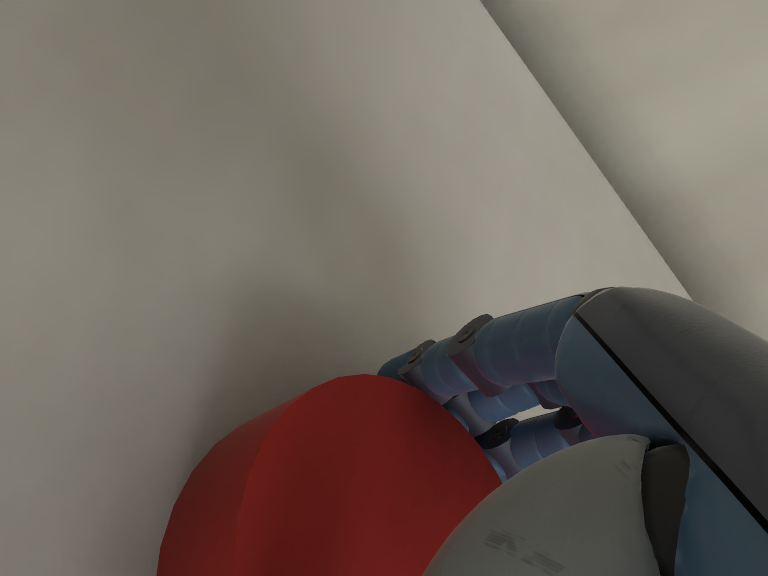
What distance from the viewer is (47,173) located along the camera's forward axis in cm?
15.0

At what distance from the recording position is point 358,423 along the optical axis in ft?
0.482

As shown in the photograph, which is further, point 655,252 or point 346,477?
point 655,252

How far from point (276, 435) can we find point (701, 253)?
0.398 m

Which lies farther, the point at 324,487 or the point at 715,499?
the point at 324,487

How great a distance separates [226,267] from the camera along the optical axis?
17.5 centimetres

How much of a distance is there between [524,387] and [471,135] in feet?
0.554

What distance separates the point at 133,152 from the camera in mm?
169

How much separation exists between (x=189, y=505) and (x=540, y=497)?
0.261 feet

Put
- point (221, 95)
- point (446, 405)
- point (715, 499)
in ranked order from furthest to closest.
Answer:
point (221, 95)
point (446, 405)
point (715, 499)

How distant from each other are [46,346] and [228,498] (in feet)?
0.152

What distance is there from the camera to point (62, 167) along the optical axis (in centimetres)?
15.4

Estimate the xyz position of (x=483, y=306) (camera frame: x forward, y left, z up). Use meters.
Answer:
(0.255, -0.036, -0.007)

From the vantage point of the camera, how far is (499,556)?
0.078 m

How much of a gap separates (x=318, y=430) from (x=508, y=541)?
0.066 meters

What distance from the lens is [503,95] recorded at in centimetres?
35.4

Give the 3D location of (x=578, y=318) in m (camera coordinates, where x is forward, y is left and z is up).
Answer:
(0.114, -0.032, -0.005)

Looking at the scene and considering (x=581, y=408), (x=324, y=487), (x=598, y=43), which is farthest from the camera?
(x=598, y=43)

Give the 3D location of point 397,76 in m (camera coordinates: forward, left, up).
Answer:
(0.282, -0.005, 0.085)

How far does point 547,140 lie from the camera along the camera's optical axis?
1.220 ft

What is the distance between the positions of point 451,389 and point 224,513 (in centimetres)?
6.1

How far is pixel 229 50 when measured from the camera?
212 mm

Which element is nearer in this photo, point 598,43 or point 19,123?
point 19,123
